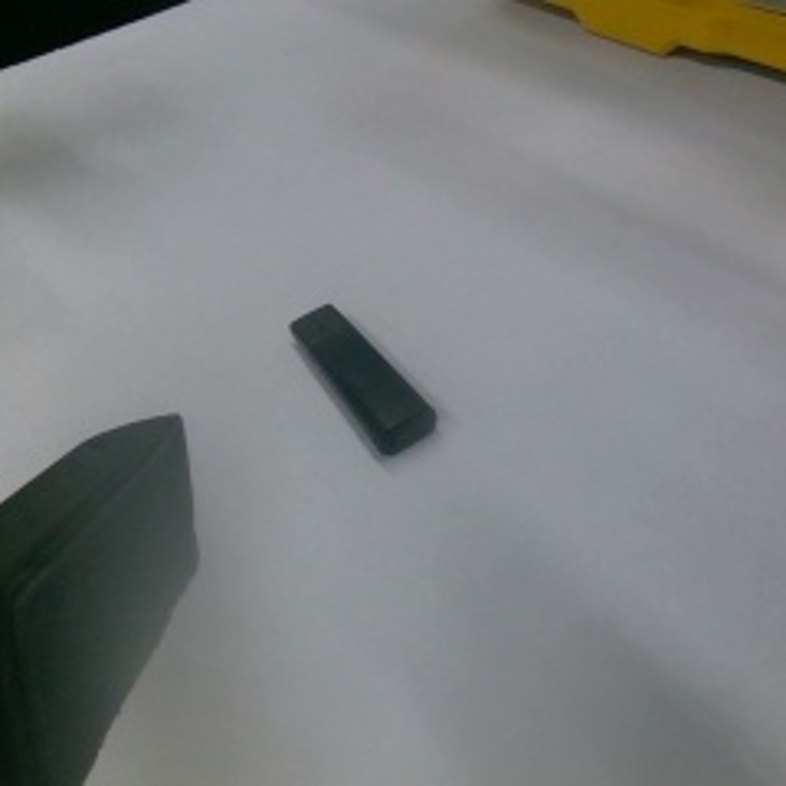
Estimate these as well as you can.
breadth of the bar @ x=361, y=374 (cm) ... 1.8
